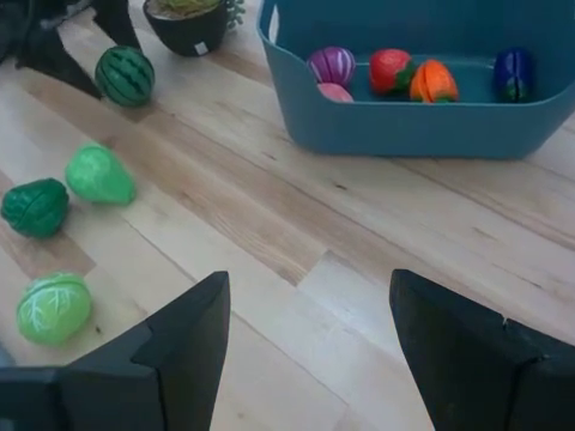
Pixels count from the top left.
would 40 cm of forward travel leave the gripper short of the purple eggplant located at 514,65
=> No
Vertically, in the tool's frame, how far is it from the tool tip's line to the purple eggplant located at 514,65?
=> Moving 6.3 cm up aligns it.
Forward gap along the approach axis between gripper tips and the dark green broccoli-like toy located at 35,202?
=> 21.4 cm forward.
Could you tell me how far to the left or right the dark green broccoli-like toy located at 35,202 is from the fingers?
=> Close to 21.3 cm to the left.
